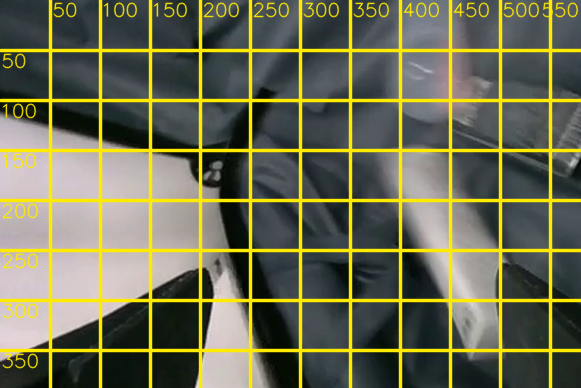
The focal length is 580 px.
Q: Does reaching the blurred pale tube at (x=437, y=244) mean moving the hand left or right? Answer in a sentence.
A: To bring the tool in line with the blurred pale tube at (x=437, y=244), nudge it right.
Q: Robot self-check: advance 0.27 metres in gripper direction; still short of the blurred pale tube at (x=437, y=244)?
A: Nope.
